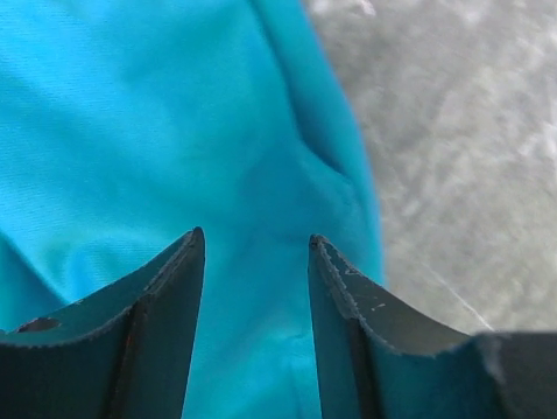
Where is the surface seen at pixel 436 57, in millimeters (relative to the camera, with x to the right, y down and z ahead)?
(73, -70, 208)

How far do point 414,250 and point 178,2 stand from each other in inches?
6.00

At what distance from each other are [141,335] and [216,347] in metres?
0.113

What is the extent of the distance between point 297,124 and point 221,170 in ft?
0.122

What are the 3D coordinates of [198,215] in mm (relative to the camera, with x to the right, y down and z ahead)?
(-32, 2, 181)

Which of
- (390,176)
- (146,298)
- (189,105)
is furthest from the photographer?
(390,176)

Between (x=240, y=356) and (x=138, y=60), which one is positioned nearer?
(x=138, y=60)

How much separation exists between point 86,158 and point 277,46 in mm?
85

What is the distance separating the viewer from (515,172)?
0.737 ft

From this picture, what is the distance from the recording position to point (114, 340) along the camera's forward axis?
0.071 metres

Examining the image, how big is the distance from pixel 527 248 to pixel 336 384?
185 millimetres

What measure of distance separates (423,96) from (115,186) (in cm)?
14.1

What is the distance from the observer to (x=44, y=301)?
17.6 centimetres

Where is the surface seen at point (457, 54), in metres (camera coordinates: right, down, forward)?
(0.083, -0.072, 0.209)

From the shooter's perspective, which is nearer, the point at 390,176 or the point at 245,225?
the point at 245,225

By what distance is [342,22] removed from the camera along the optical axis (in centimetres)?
19.8

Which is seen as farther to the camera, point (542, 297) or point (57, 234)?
point (542, 297)

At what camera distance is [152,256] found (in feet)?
0.582

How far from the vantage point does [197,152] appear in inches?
6.97

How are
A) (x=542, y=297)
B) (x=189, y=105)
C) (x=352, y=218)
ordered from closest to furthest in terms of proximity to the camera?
(x=189, y=105) < (x=352, y=218) < (x=542, y=297)

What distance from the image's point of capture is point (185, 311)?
0.124m

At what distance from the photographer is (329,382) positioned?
0.100 metres

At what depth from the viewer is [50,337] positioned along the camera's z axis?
0.066 metres
